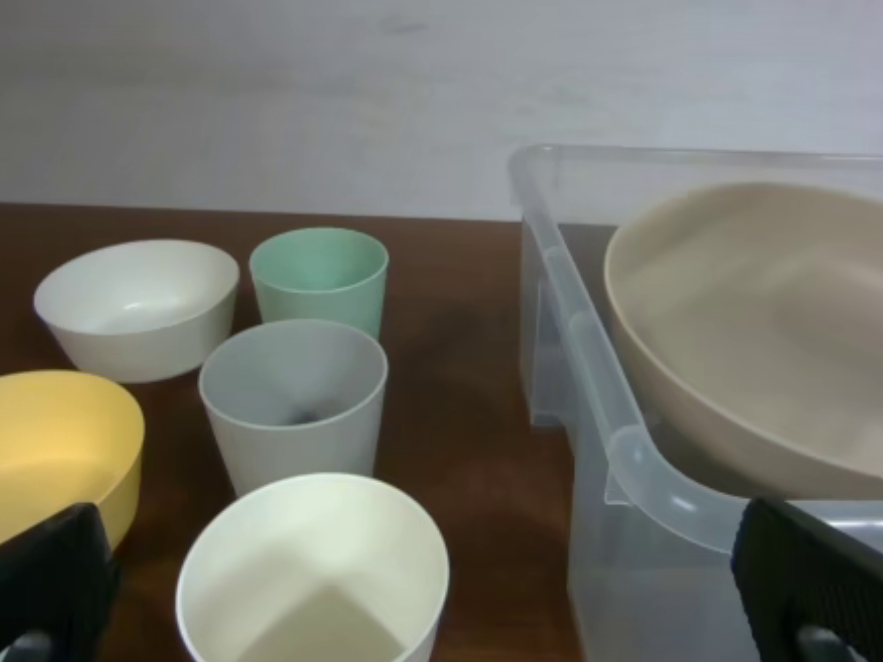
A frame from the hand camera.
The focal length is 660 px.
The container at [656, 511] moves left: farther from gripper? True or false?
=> False
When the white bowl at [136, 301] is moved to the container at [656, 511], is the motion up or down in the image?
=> Down
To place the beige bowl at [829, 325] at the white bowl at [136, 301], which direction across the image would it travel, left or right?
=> Left
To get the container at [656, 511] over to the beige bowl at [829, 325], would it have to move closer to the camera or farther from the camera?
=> Farther
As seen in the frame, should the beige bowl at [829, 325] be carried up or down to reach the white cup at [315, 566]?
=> Down
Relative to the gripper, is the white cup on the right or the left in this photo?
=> Left
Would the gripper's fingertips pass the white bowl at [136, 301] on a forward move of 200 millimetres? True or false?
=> False
